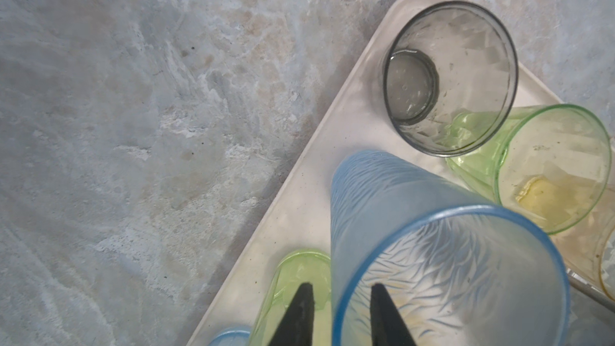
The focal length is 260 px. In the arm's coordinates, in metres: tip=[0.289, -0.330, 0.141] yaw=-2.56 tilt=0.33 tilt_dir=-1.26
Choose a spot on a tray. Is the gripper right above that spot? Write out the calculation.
Tray: pixel (354, 128)
Going straight down, the gripper lands at: (345, 293)
Error right in the picture ≈ 0.019 m
Error up in the picture ≈ 0.046 m
Picture right, in the arm's axes = (cos(yaw), sin(yaw)) = (cos(-2.56), sin(-2.56)) = (-0.836, -0.549)
Picture up, in the arm's axes = (-sin(yaw), cos(yaw)) = (0.549, -0.836)
Move = error right · picture right + error up · picture up = 0.019 · (-0.836, -0.549) + 0.046 · (0.549, -0.836) = (0.009, -0.049) m
Target = tip + move = (0.289, -0.330) + (0.009, -0.049) = (0.298, -0.379) m
Distance to move = √(0.009² + (-0.049)²) = 0.050 m
Lined up (within 0.02 m)? 0.050 ≥ 0.02, so no
